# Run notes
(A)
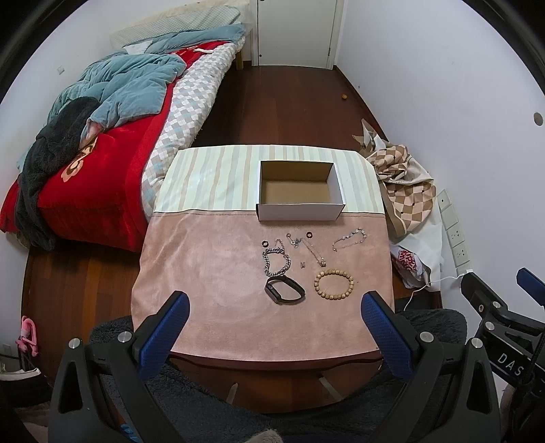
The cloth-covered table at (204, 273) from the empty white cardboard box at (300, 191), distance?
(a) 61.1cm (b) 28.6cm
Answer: b
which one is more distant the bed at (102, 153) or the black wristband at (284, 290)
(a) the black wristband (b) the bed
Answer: b
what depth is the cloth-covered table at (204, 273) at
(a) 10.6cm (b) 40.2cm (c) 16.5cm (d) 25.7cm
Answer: b
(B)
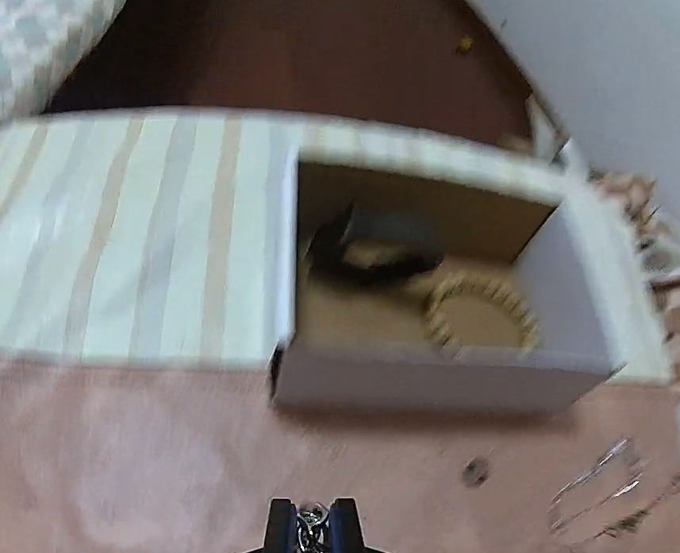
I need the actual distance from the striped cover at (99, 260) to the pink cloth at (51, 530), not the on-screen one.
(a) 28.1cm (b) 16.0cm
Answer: b
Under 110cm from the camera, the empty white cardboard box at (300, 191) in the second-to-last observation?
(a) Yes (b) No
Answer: a
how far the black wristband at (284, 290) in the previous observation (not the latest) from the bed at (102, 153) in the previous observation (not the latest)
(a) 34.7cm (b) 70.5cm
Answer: b
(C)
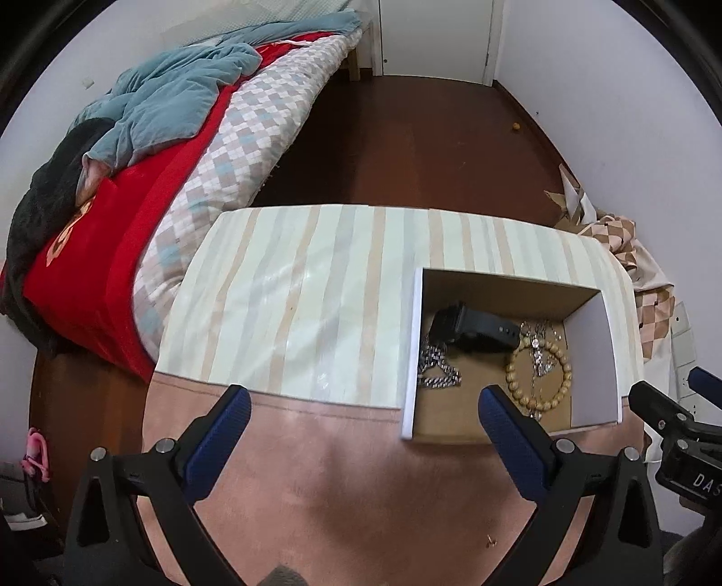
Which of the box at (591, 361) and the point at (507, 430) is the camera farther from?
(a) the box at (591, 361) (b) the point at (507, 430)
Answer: a
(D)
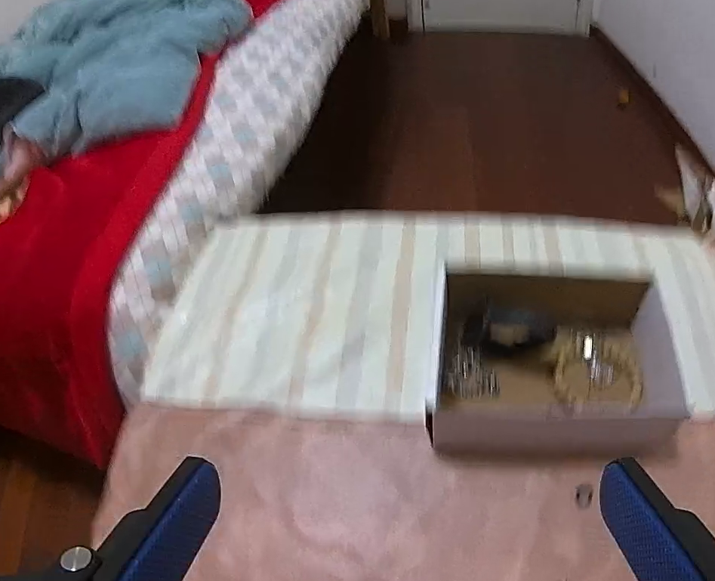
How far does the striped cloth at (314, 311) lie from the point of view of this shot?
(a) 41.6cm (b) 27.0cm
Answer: a
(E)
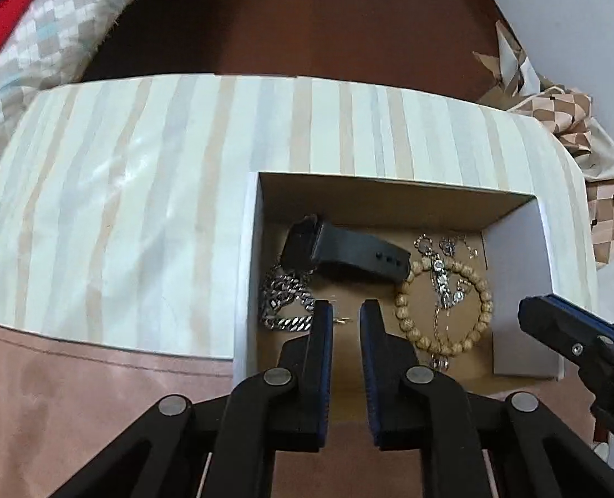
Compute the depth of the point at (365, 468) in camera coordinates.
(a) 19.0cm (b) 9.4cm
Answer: a
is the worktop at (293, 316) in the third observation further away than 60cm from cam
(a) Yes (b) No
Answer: b
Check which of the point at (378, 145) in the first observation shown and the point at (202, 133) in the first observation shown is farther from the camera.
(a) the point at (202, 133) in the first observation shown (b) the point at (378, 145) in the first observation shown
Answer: a
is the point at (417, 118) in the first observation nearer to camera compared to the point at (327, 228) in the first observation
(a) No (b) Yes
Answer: a
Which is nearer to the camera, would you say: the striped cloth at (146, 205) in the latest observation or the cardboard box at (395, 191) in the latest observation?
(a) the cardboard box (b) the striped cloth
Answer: a
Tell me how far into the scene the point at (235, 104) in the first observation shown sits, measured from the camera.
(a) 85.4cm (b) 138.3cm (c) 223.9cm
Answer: b
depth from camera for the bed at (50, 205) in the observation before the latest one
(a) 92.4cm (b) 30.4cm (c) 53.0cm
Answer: c
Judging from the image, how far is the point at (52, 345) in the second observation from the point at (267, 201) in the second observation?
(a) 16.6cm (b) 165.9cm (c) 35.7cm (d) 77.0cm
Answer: a
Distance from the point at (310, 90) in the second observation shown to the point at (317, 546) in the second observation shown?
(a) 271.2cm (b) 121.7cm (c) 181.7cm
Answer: b
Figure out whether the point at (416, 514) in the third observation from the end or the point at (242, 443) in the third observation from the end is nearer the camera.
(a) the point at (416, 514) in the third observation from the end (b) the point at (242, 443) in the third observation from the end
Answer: a
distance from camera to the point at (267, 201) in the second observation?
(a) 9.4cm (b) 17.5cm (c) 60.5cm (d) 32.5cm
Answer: d
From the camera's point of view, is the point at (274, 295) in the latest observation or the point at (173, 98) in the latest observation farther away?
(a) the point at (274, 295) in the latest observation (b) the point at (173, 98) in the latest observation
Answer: b
